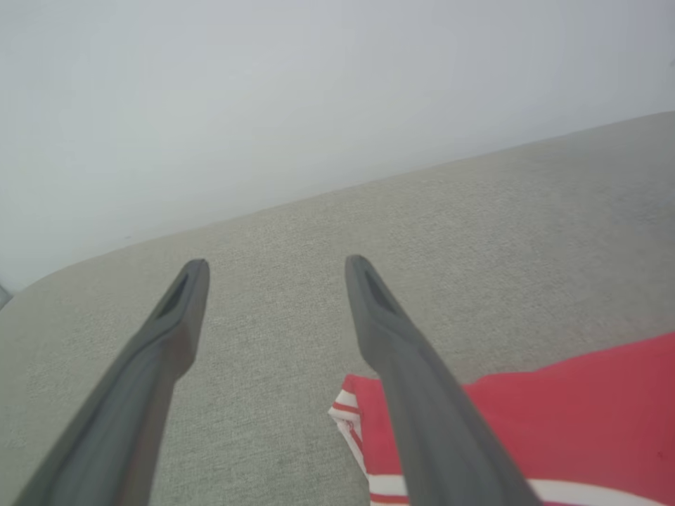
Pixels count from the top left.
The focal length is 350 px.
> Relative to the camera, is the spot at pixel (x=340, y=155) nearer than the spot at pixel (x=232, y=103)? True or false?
False.
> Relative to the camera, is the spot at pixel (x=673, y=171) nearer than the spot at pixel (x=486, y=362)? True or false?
False.
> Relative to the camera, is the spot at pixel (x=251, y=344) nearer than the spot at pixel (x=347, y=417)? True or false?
False.
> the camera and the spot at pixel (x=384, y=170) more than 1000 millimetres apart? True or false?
False.
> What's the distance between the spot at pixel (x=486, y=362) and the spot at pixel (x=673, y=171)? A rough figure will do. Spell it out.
Three hundred fifty-eight millimetres.
